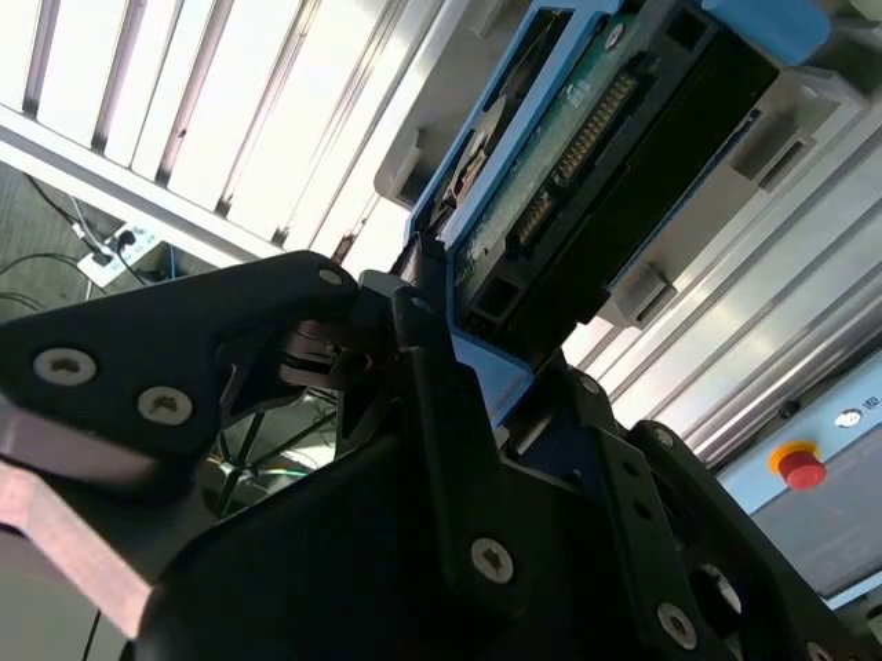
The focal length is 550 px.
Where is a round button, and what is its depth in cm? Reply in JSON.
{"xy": [801, 468], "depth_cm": 40.2}
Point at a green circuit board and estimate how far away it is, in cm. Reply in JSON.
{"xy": [546, 150], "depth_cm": 12.3}
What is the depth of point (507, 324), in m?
0.127
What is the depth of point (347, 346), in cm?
11.0
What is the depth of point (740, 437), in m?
0.455
